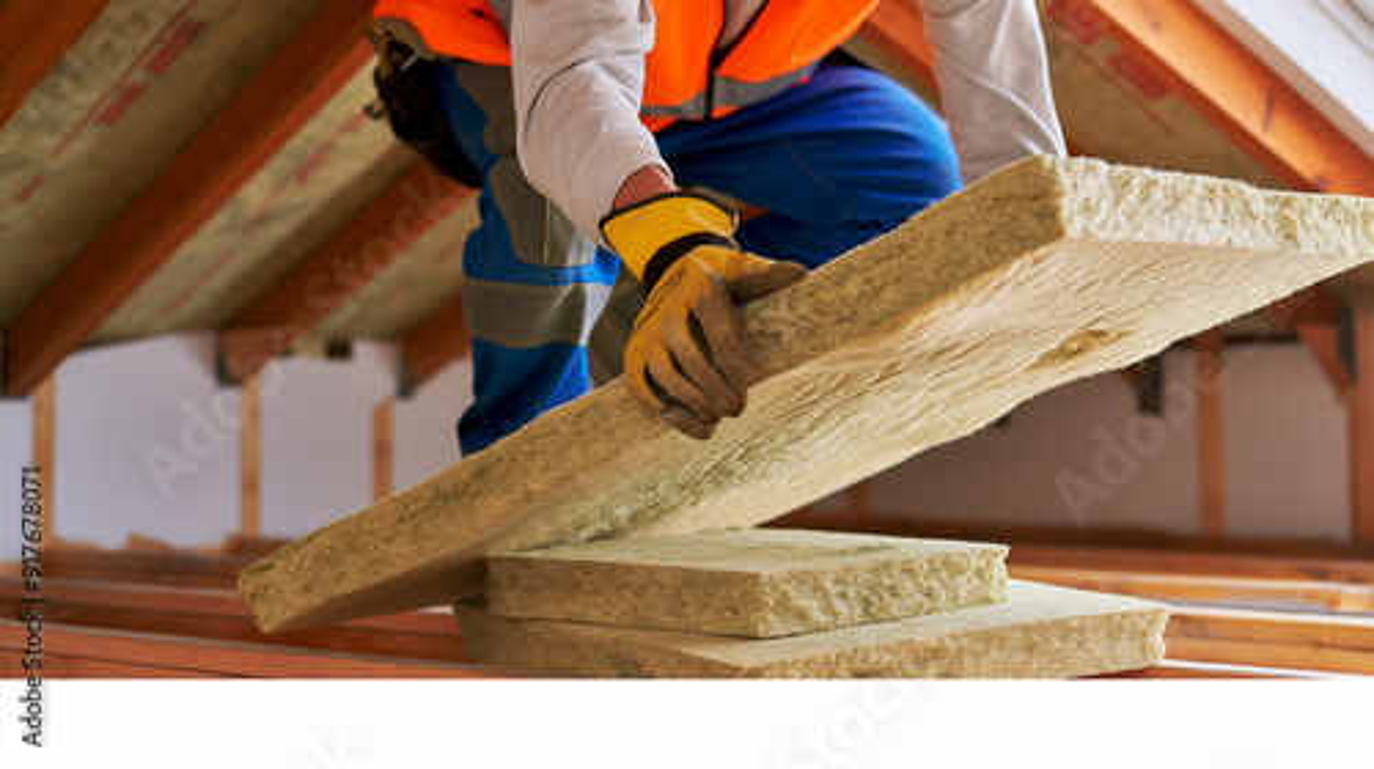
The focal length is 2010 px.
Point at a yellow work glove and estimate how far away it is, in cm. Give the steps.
Pixel: (691, 308)
Edge pixels: (680, 193), (702, 438)
Apparent size = √((702 - 680)² + (438 - 193)²) = 246 px
Real size ≈ 19.6 cm
Distance = focal length × real size / apparent size = 2010 × 19.6 / 246 = 160.1 cm
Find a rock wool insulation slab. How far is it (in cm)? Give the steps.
Pixel: (853, 652)
Edge pixels: (468, 652), (1161, 635)
Apparent size = √((1161 - 468)² + (652 - 635)²) = 693 px
Real size ≈ 61.1 cm
Distance = focal length × real size / apparent size = 2010 × 61.1 / 693 = 177.2 cm
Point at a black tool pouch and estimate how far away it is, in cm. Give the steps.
Pixel: (416, 108)
Edge pixels: (369, 28), (474, 188)
Apparent size = √((474 - 369)² + (188 - 28)²) = 191 px
Real size ≈ 22.3 cm
Distance = focal length × real size / apparent size = 2010 × 22.3 / 191 = 234.7 cm
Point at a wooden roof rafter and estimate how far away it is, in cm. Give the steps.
Pixel: (339, 270)
Edge pixels: (223, 366), (446, 177)
Apparent size = √((446 - 223)² + (366 - 177)²) = 292 px
Real size ≈ 69.7 cm
Distance = focal length × real size / apparent size = 2010 × 69.7 / 292 = 479.8 cm
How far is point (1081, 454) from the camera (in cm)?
498.9
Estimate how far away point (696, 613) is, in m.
1.773
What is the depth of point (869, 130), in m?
2.242
